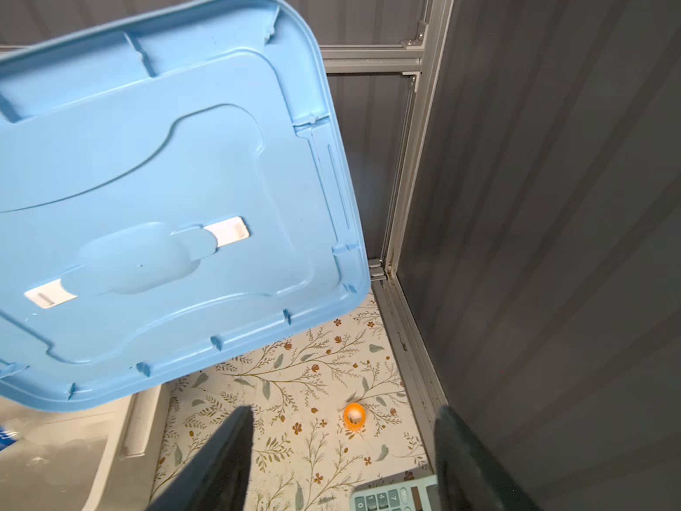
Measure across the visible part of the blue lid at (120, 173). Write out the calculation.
Actual size: about 25.5 cm
Opposite edges: (84, 31), (173, 378)
Size in pixels = sqrt((173 - 84)^2 + (378 - 31)^2) = 358 px
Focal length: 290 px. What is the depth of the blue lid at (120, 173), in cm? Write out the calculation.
Distance = focal length * actual size / size in pixels = 290 * 25.5 / 358 = 20.7 cm
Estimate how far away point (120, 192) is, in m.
0.187
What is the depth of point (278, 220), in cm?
22.3
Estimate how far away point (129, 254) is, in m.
0.210
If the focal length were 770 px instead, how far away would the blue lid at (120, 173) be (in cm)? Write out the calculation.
Distance = focal length * actual size / size in pixels = 770 * 25.5 / 358 = 54.8 cm
